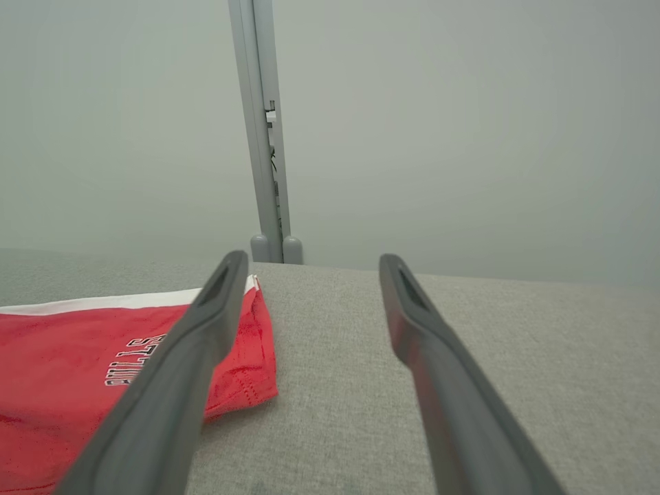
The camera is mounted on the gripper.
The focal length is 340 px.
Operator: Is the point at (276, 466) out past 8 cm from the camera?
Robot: yes
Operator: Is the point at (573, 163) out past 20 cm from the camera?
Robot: yes
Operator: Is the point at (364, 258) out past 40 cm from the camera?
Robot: yes
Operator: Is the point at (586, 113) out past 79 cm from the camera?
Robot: no
